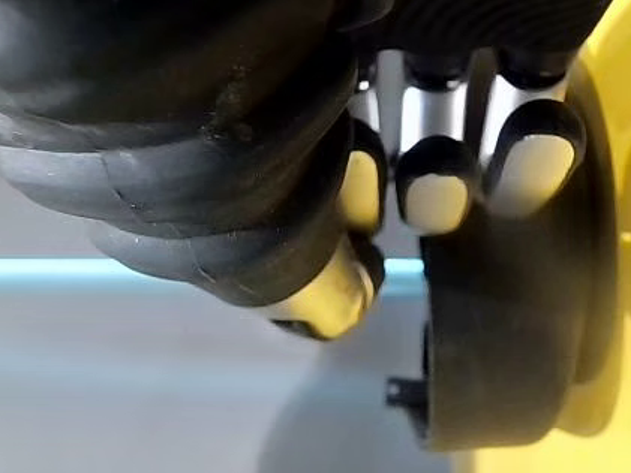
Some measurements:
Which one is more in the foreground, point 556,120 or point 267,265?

Point 267,265 is closest.

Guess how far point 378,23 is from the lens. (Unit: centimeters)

Somewhere near 8 cm.

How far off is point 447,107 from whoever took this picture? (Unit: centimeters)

Depth: 12 cm.

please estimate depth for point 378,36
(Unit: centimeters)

Its depth is about 9 cm.

